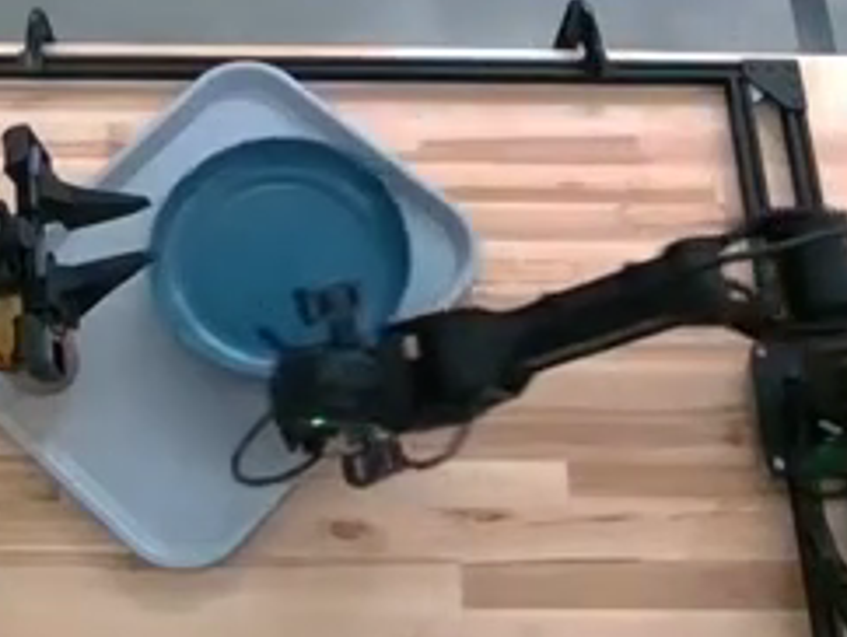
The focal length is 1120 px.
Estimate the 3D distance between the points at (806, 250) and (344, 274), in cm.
36.9
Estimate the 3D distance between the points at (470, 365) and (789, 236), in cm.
22.3
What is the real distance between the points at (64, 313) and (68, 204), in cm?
7.9
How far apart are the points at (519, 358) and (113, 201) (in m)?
0.301
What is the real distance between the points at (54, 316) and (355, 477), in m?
0.322
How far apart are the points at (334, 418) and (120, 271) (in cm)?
19.1
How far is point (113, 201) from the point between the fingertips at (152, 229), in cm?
3.4
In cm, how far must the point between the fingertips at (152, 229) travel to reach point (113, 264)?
3.8
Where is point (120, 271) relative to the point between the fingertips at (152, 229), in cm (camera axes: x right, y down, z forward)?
-1.9, 2.9, -1.6
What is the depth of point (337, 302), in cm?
93.4
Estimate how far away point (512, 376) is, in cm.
77.4
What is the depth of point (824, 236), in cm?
69.8
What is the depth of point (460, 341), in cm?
78.6
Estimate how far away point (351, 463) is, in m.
0.945
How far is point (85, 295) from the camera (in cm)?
78.0
